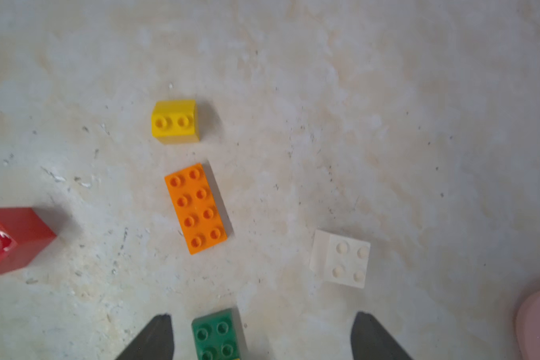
**Question:** Would the yellow brick at (176, 116) need to be nudged right or left to be horizontally centred in the image?
1. left
2. right
**Answer:** 2. right

**Question:** Suppose the gripper doesn't move. Would the orange brick at (189, 189) need to move left to come in line with it?
1. Yes
2. No
**Answer:** 2. No

**Question:** In image coordinates, is the end effector's position left of the green brick at (213, 328)?
1. No
2. Yes
**Answer:** 1. No

